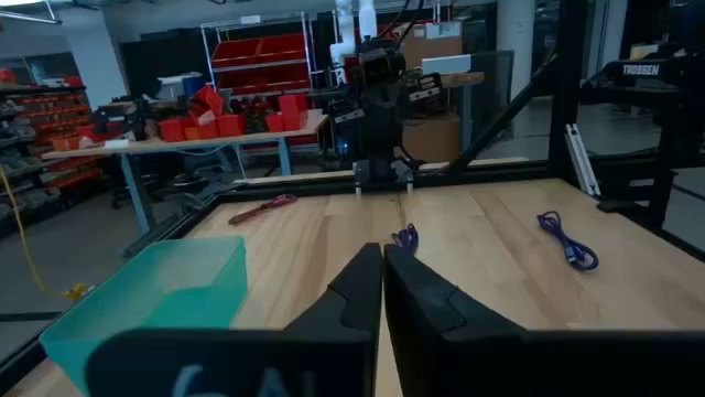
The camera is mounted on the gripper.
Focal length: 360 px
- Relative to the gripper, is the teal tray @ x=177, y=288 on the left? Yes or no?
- Yes
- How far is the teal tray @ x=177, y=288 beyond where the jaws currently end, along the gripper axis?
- 11.3in
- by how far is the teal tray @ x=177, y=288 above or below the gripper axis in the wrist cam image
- Down by 7.8in
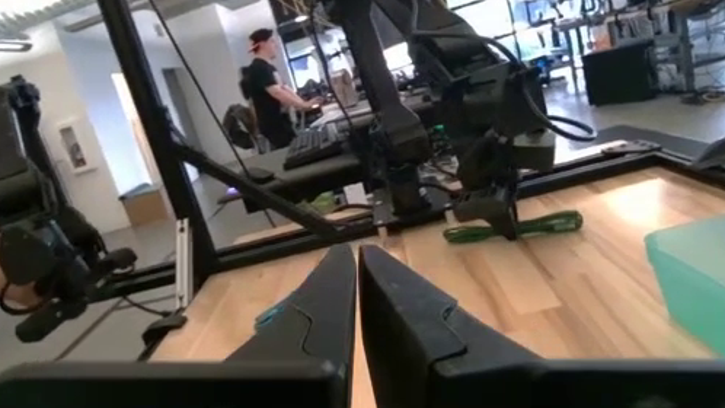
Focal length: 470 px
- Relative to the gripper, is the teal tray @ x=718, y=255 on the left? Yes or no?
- No
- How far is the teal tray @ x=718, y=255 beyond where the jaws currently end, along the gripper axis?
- 9.1in
